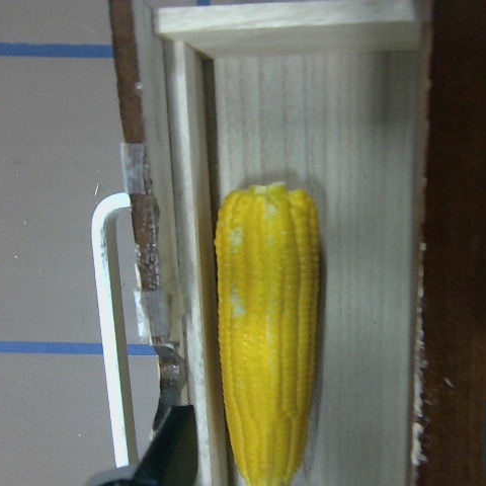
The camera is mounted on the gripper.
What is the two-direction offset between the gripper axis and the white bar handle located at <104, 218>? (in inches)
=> left: 4.3 in, up: 2.4 in
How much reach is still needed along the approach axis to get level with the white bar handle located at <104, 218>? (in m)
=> 0.081 m
